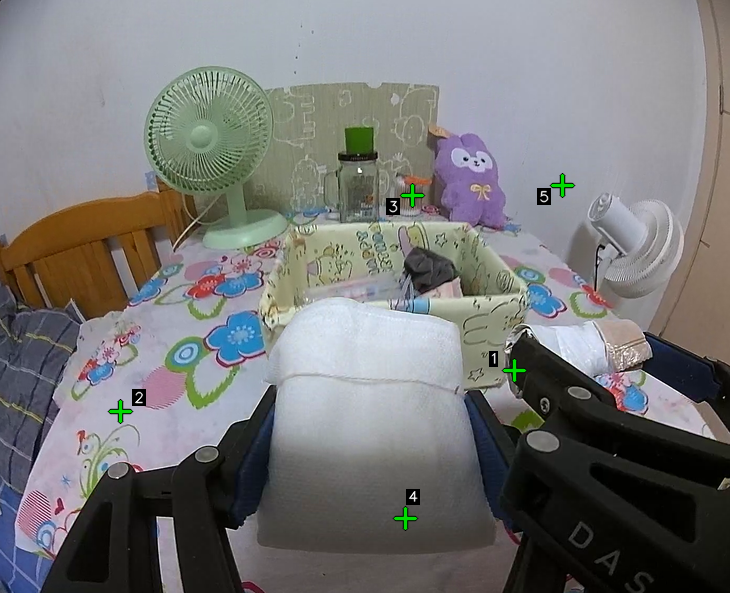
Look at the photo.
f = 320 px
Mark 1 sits 11.1 cm from the camera.
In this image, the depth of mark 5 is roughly 71.3 cm.
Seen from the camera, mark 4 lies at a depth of 7.4 cm.
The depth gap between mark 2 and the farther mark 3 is 38.9 cm.
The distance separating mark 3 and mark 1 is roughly 56.8 cm.
